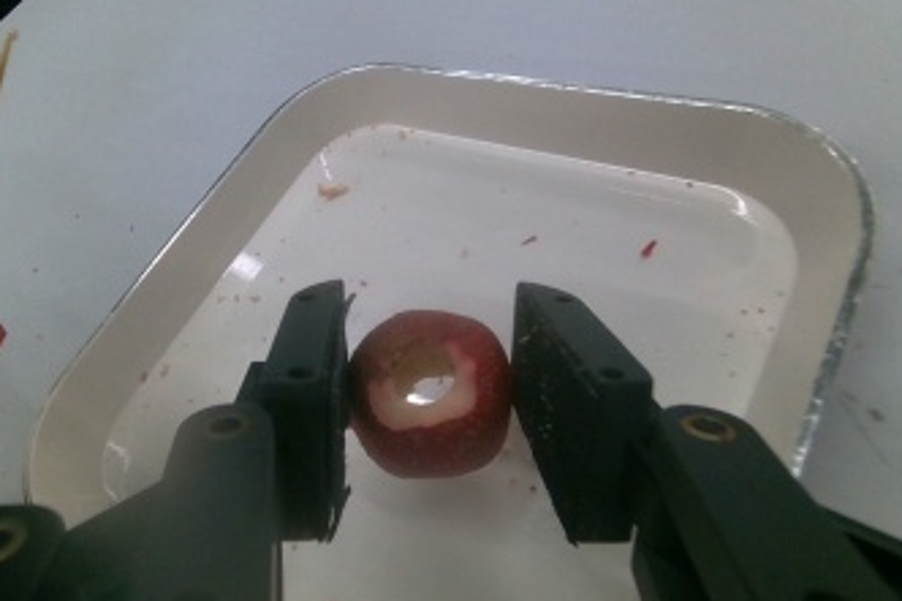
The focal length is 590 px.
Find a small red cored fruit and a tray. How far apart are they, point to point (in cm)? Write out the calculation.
Small red cored fruit: at (427, 363), depth ≈ 9.0 cm
Tray: at (436, 186), depth ≈ 16.3 cm
Offset across the image ≈ 4.1 cm
Depth offset = 16.3 − 9.0 = 7.3 cm
Distance = √(offset across the image² + depth offset²) = √(4.1² + 7.3²) = 8.4 cm
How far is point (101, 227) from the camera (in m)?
0.216
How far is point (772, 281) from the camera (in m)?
0.117
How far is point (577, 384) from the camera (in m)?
0.071
